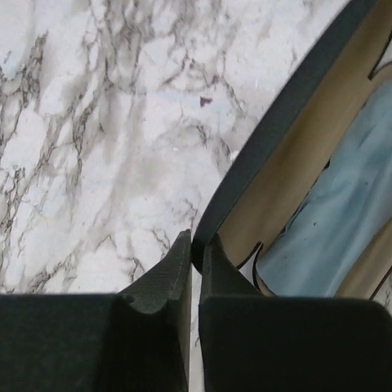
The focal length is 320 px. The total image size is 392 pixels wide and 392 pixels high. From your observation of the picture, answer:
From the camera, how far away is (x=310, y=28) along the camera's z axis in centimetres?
20.5

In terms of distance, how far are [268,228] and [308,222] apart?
0.022 m

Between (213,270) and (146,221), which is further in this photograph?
(146,221)

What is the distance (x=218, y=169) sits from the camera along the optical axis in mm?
214

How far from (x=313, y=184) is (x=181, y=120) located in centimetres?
10.4

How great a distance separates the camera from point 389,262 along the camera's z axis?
168 millimetres

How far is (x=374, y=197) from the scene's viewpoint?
0.524ft

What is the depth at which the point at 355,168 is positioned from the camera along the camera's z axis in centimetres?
16.9

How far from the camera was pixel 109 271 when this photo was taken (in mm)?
233

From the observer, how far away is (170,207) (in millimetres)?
223

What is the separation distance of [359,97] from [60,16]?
25.9 cm

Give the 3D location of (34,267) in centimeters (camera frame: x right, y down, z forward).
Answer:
(-12.7, 5.6, 25.7)

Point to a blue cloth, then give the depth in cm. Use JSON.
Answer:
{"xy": [359, 188], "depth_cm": 16.6}

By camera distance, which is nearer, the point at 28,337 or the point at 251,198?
the point at 28,337

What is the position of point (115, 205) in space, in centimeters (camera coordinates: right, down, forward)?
(-5.9, 0.7, 23.9)

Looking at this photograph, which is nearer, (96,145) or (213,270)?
(213,270)

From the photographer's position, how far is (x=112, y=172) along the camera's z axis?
24.4 centimetres

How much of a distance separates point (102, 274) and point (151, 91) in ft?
0.456
